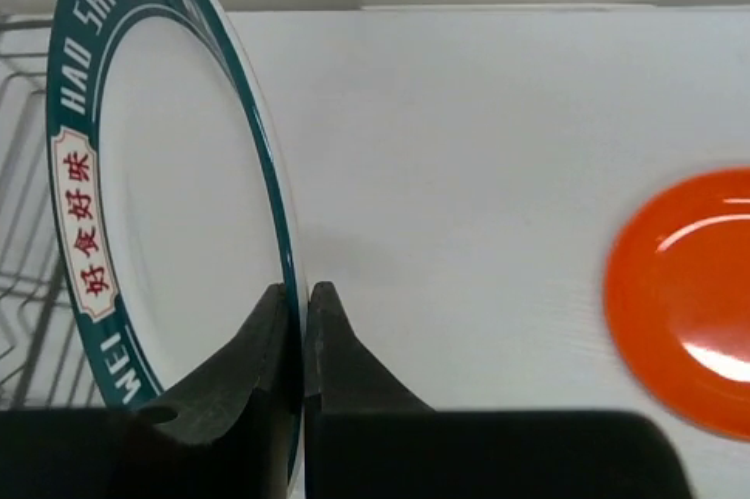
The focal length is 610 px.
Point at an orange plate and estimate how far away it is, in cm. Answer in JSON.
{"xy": [713, 266], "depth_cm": 34.8}
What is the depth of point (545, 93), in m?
0.425
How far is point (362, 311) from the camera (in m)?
0.435
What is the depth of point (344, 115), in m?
0.490
